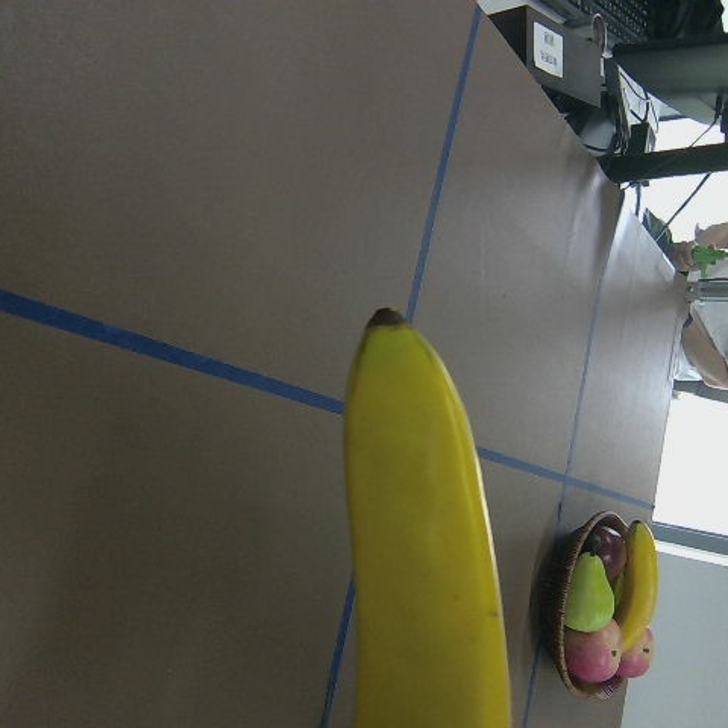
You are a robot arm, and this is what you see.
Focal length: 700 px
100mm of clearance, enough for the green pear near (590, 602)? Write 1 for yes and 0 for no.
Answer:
1
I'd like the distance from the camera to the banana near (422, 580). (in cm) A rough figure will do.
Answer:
Somewhere near 16cm.
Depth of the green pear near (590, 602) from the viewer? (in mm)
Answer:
829mm from the camera.
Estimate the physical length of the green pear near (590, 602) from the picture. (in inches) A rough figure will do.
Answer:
Best guess, 4in.
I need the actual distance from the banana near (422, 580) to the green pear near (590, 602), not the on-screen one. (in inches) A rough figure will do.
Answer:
Around 30in, point to point.
